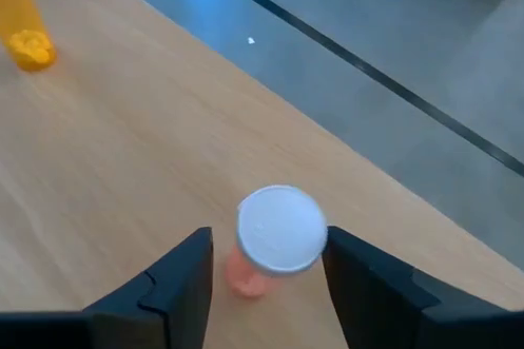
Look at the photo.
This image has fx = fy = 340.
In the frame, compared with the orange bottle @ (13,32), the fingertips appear lower.
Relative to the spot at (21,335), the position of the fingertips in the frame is higher.
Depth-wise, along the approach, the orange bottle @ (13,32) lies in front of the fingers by 85 mm.
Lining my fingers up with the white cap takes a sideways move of 1 mm right.
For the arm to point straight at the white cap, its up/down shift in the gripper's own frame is 10 mm up.
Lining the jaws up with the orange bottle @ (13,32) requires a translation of 122 mm left and 66 mm up.
